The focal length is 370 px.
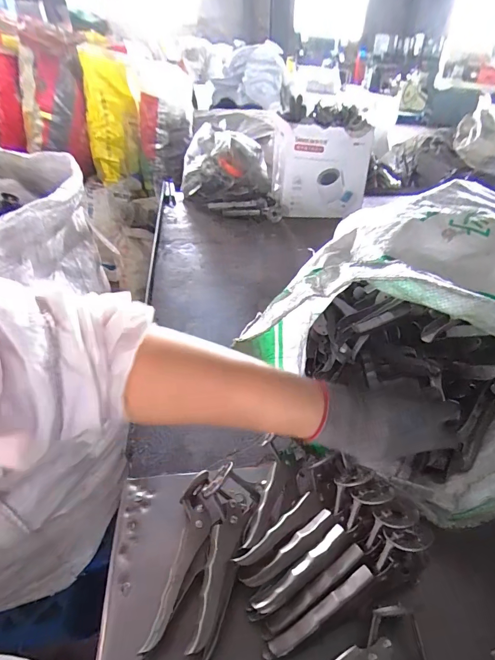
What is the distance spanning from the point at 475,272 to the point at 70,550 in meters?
1.019

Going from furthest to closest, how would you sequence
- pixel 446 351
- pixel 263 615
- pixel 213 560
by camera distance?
pixel 446 351
pixel 213 560
pixel 263 615

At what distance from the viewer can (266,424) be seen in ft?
0.999

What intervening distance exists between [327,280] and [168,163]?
6.098 feet

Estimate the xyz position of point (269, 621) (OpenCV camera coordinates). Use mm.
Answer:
(19, 262, 286)

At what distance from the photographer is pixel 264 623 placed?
287 mm

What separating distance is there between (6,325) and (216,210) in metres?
1.046

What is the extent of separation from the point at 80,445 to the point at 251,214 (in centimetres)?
80.6

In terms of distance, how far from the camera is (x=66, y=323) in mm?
243

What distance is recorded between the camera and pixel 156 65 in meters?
1.581

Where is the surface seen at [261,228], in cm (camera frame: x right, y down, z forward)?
(5.2, -27.5, 113.7)

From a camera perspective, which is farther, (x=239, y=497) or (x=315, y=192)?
(x=315, y=192)

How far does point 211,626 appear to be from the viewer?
0.284 metres

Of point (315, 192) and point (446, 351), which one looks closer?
point (446, 351)

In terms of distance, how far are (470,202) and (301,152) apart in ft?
2.621

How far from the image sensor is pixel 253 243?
99.9cm

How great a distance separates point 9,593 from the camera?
796 mm

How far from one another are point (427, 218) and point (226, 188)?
36.27 inches

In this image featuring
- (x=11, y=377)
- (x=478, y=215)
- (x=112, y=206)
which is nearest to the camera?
(x=11, y=377)

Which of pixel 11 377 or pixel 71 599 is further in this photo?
pixel 71 599

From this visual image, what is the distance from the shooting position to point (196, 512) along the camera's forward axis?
371mm

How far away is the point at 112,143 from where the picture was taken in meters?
1.712

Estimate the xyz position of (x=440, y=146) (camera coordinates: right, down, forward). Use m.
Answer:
(1.200, -1.091, 2.363)
